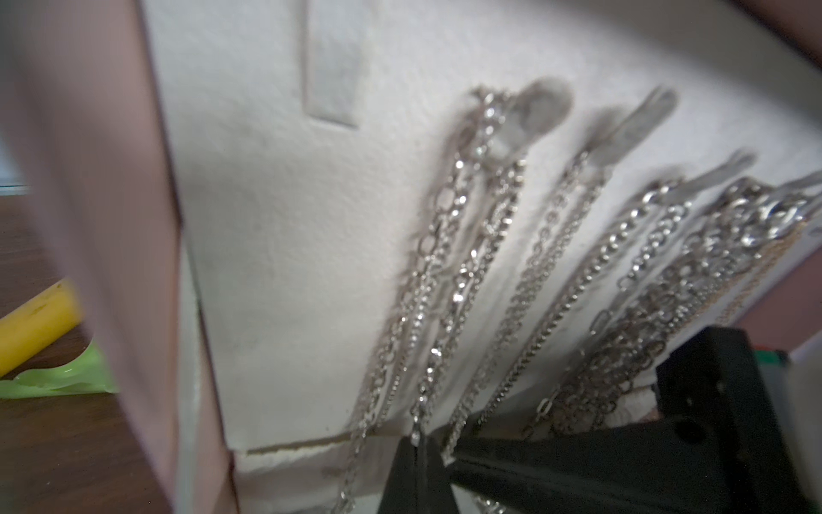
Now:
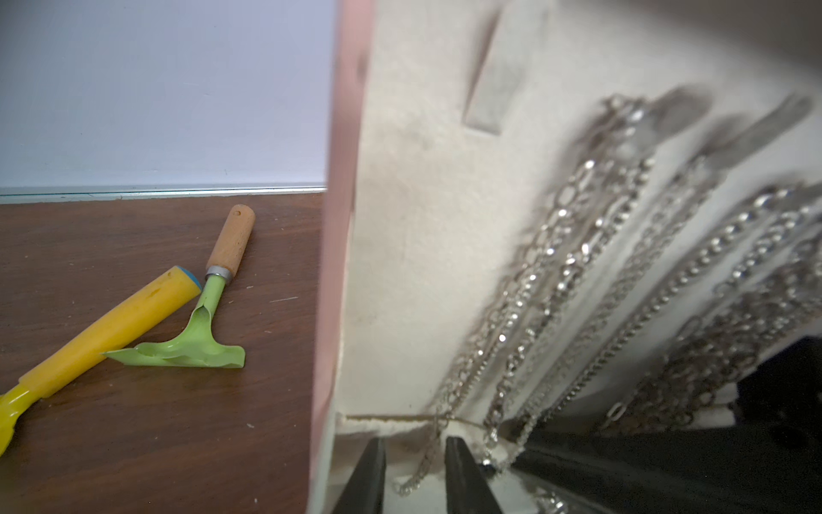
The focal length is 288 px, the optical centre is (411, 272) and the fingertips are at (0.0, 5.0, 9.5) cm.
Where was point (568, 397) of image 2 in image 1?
[498, 398]
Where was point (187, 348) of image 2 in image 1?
[90, 372]
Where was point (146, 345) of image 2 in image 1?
[33, 373]
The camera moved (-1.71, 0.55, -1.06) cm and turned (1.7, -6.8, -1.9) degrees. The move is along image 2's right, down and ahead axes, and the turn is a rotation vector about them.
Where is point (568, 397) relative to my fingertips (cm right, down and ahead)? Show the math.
Same point in image 1: (498, 398)
Lens distortion: small
With the camera's turn undone = (498, 398) rotated by (-1.7, 6.8, 1.9) degrees = (534, 418)
Parallax in x = 534 - 568 = -34 px
Pixels from centre = 534 - 411 = 123 px
Depth = (focal length × move right - pixels from centre × move ahead) / parallax = (288 × (-1.71) - 123 × (-1.06)) / (-34) = (-492.48 - (-130.38)) / (-34) = -362.1 / (-34) = 10.7 cm
Right of the camera ≈ 5.9 cm
Down from the camera ≈ 4.3 cm
Offset = (right, down, depth) - fingertips = (5.9, 4.3, 10.7) - (0.0, 5.0, 9.5) = (5.9, -0.7, 1.2) cm
Would the fingertips close on that exact spot? no
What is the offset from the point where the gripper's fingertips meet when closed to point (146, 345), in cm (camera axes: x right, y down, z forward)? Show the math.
Same point in image 1: (33, 373)
Lens distortion: small
With the camera's turn undone = (33, 373) rotated by (-1.7, 6.8, 1.9) degrees = (108, 358)
Parallax in x = 108 - 146 = -38 px
Pixels from centre = 108 - 411 = -303 px
Depth = (focal length × move right - pixels from centre × move ahead) / parallax = (288 × (-1.71) - (-303) × (-1.06)) / (-38) = (-492.48 - 321.18) / (-38) = -813.66 / (-38) = 21.4 cm
Right of the camera ≈ -19.7 cm
Down from the camera ≈ 5.0 cm
Offset = (right, down, depth) - fingertips = (-19.7, 5.0, 21.4) - (0.0, 5.0, 9.5) = (-19.7, 0.0, 11.9) cm
Would the fingertips close on that exact spot? no
